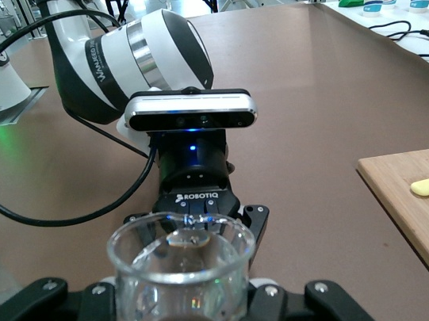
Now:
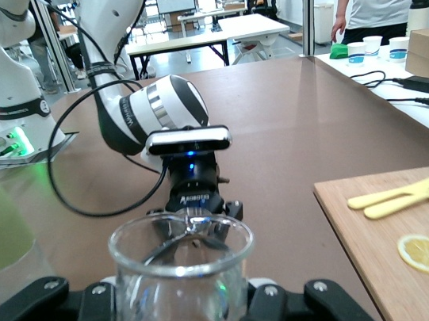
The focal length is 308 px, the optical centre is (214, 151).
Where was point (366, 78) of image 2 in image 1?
[388, 29]
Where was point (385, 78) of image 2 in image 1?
[411, 29]
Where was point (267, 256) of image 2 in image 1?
[314, 260]
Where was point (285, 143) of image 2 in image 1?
[308, 104]
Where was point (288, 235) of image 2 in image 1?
[336, 230]
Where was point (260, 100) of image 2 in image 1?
[267, 52]
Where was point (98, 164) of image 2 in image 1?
[75, 128]
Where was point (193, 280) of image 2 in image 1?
moved
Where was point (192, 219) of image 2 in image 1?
moved
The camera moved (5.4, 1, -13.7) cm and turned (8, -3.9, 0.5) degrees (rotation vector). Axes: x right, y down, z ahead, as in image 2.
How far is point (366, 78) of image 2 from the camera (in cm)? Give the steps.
Same point in image 1: (388, 29)
Lens distortion: small
Corrected for the turn = (388, 29) rotated by (-8, 3.9, -0.5) degrees = (407, 71)
Shift in x = 407 − 366 = 41 px
Pixels from centre = 407 − 214 = 193 px
Depth = (focal length × move right − pixels from centre × move ahead) / shift = (308 × 5.4 − 193 × (-13.7)) / 41 = (1663.2 − (-2644.1)) / 41 = 4307.3 / 41 = 105.1 cm
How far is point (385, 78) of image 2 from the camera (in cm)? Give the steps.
Same point in image 1: (411, 29)
Lens distortion: small
Corrected for the turn = (411, 29) rotated by (-8, 3.9, -0.5) degrees = (431, 70)
Shift in x = 431 − 385 = 46 px
Pixels from centre = 431 − 214 = 217 px
Depth = (focal length × move right − pixels from centre × move ahead) / shift = (308 × 5.4 − 217 × (-13.7)) / 46 = (1663.2 − (-2972.9)) / 46 = 4636.1 / 46 = 100.8 cm
